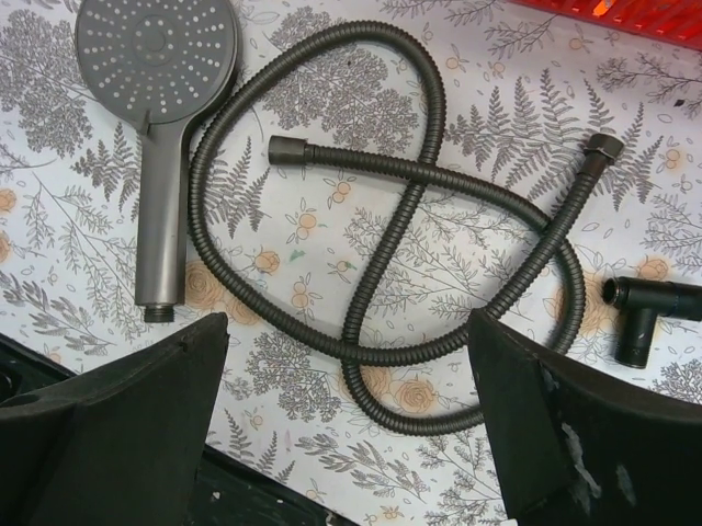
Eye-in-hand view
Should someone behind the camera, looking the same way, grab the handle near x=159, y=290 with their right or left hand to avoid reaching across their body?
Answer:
left
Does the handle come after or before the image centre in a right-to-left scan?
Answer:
after
